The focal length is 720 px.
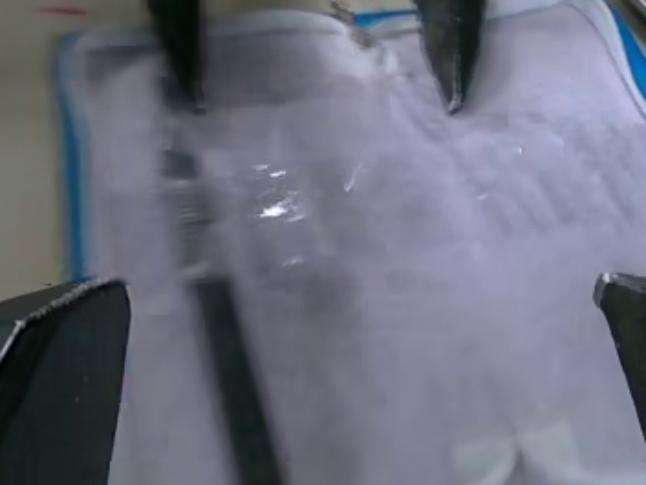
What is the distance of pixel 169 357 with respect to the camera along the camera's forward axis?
0.156 metres

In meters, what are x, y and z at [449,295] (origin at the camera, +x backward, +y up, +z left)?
(-0.177, -0.013, -0.031)

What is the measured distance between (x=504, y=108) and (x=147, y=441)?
5.73 inches

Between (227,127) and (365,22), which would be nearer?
(227,127)

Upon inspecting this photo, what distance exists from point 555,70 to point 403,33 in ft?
0.167

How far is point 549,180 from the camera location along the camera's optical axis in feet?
0.675

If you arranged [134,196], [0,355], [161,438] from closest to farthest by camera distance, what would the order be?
[0,355] → [161,438] → [134,196]

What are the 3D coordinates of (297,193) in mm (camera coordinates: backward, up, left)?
(-191, 13, 7)

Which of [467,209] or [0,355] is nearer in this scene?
[0,355]

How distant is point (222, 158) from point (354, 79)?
0.177 feet

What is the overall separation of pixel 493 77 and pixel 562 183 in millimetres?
46

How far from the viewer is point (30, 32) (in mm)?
229

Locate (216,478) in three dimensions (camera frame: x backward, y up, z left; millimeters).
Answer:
(-142, -48, 21)

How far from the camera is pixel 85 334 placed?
80 millimetres

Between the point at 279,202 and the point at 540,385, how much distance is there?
7.8 cm

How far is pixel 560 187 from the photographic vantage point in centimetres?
20.4

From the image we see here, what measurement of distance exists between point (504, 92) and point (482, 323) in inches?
3.42

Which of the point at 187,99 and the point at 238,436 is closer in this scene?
the point at 238,436

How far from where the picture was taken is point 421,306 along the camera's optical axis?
17.4cm

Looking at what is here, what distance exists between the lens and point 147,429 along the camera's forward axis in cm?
14.6

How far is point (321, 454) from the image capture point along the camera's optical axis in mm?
149

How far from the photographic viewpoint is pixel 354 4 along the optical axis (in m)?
0.248

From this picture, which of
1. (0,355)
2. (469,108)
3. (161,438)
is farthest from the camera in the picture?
(469,108)
